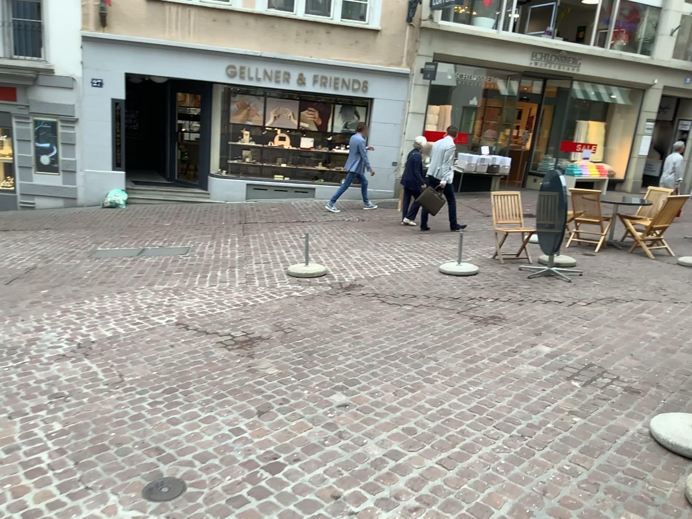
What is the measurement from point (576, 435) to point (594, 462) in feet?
0.86

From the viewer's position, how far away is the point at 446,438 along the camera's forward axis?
2984mm

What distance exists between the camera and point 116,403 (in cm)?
336

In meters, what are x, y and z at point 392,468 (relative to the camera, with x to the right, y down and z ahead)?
(0.24, 0.98, 2.70)

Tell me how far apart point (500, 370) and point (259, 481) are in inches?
78.0

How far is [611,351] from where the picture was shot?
4.31 metres

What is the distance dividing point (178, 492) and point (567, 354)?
9.73 feet

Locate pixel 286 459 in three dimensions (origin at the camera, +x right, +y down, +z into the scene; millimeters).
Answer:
(-259, 961, 2760)

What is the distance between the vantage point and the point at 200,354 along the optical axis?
13.7 ft

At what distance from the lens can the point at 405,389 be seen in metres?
3.57

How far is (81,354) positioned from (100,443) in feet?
4.75

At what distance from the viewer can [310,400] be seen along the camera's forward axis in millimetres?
3408

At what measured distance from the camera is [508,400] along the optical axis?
11.3 feet

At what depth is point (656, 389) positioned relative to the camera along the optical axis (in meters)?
3.65

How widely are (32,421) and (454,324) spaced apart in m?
3.20

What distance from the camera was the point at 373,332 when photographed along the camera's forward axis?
4648 mm

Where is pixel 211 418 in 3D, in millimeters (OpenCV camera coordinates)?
(-716, 879, 3168)
